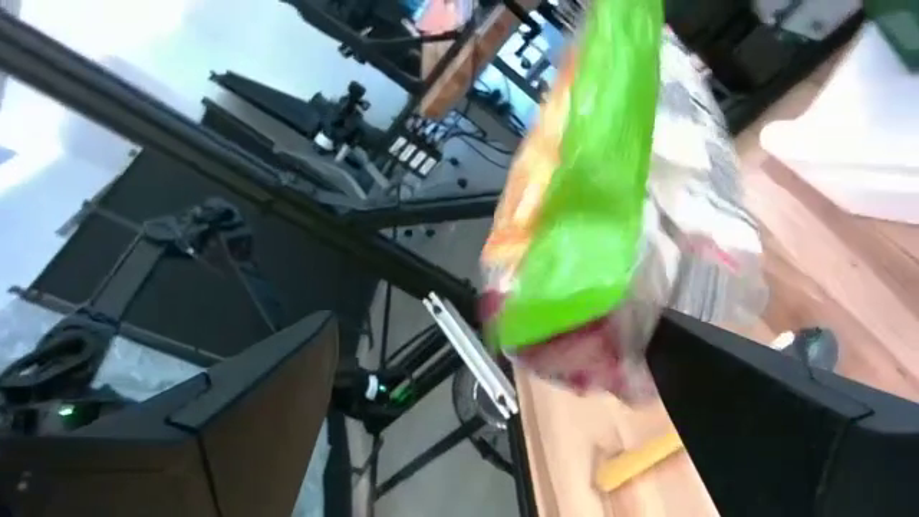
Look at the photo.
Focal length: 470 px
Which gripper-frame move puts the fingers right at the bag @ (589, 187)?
Right: 0.015 meters; up: 0.037 meters; back: 0.008 meters
